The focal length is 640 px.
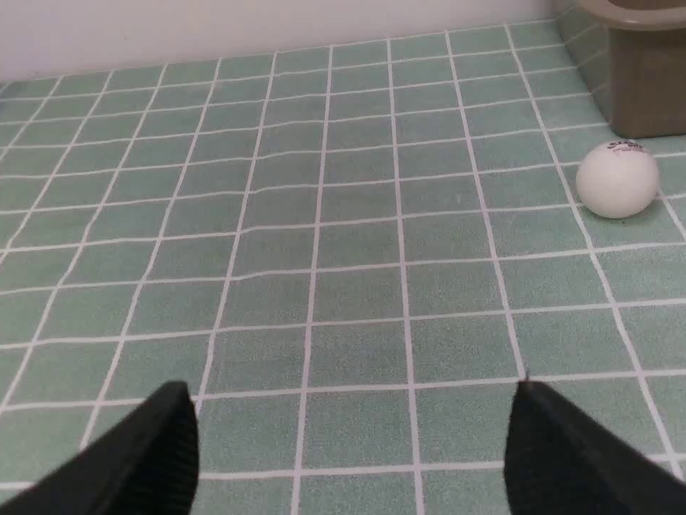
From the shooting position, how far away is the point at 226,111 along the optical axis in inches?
19.43

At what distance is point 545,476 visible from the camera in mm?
101

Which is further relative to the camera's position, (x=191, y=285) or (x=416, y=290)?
(x=191, y=285)

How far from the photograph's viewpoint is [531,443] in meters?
0.11

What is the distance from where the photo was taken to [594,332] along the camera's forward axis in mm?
295

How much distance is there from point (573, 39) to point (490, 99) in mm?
73

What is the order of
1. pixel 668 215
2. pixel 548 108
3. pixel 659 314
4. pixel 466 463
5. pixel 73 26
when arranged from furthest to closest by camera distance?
pixel 73 26, pixel 548 108, pixel 668 215, pixel 659 314, pixel 466 463

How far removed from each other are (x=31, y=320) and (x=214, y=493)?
158 mm

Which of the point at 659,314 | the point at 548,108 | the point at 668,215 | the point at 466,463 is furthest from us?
the point at 548,108

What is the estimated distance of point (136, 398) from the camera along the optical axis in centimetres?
29.9

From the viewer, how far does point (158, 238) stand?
386 mm

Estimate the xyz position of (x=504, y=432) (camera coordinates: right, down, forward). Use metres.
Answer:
(0.066, 0.071, 0.263)

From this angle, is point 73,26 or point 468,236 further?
point 73,26

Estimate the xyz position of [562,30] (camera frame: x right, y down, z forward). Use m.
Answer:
(0.167, -0.173, 0.497)

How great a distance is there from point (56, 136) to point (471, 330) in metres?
0.36

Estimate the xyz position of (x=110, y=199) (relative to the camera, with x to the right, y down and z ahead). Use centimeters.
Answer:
(-15.2, -3.8, 42.3)

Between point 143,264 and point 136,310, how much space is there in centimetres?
3.6

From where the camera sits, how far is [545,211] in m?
0.36

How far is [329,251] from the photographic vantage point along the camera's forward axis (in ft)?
1.18

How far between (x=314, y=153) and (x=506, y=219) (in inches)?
5.56

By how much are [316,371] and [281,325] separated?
36mm

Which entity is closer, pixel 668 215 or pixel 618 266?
pixel 618 266

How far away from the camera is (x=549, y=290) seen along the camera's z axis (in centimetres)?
31.8
